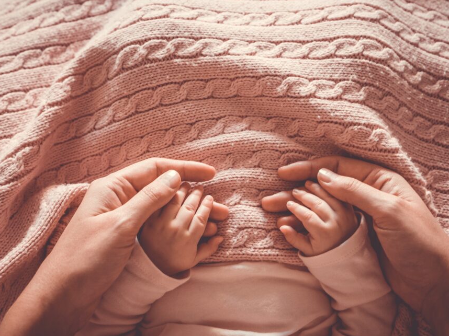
Tell me the distance from the viewpoint to the point at (107,137). Answer in cm.
About 40.0 cm
Tell me the distance from the viewpoint to the baby onesie. Answer in cm.
About 38.8 cm
Tell me the distance from the viewpoint to the point at (356,81). Answer in cm.
About 38.8 cm
Tell me the distance from the viewpoint to the point at (107,248). Answer in cm.
About 34.8 cm
Tell me the distance from the viewpoint to the point at (282,70). Answer in cm.
About 38.9 cm
